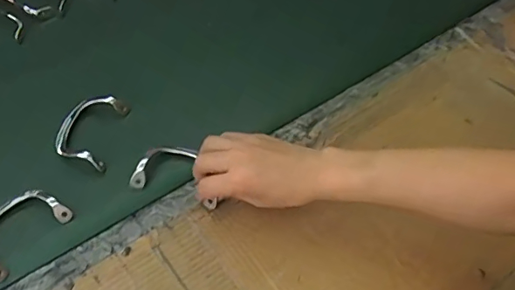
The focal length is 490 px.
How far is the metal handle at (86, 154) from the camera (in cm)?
58.6
